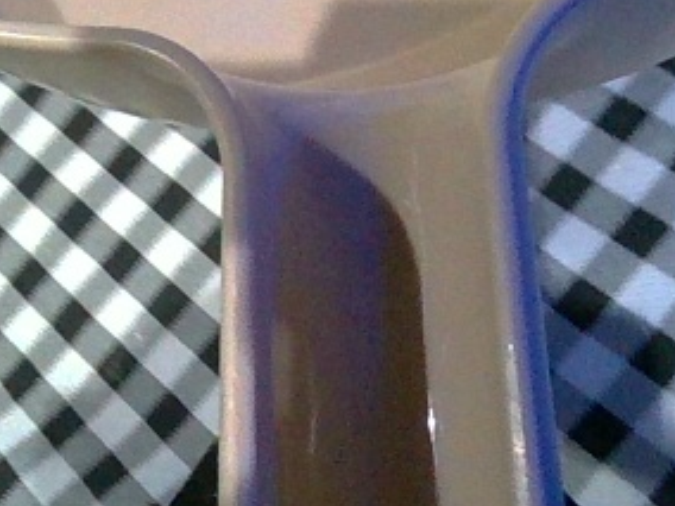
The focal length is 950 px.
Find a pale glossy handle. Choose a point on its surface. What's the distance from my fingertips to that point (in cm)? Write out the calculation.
Where the fingertips would meet: pixel (364, 471), depth ≈ 10.2 cm
Pale glossy handle: pixel (374, 447), depth ≈ 9.0 cm
Forward = object depth - fingertip depth = 9.0 - 10.2 = -1.2 cm
Right of the fingertips ≈ 0.0 cm
Down from the fingertips ≈ -0.5 cm
Distance = sqrt(forward^2 + right^2 + down^2) = sqrt((-1.2)^2 + 0.0^2 + (-0.5)^2) = 1.3 cm
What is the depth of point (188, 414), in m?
0.231
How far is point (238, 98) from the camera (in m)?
0.097
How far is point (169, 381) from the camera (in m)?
0.236
